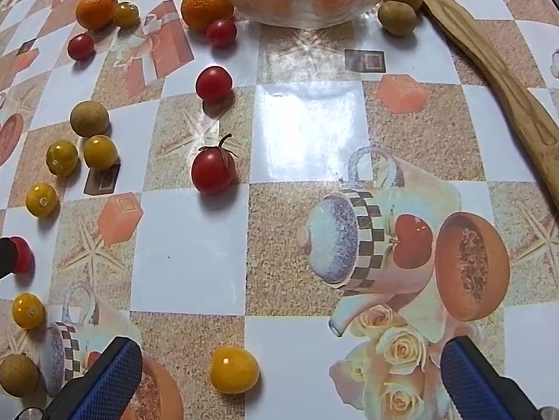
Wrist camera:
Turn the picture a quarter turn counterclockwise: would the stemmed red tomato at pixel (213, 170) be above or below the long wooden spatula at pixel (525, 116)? below
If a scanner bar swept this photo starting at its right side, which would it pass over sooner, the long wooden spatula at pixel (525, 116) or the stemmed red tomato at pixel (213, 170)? the long wooden spatula
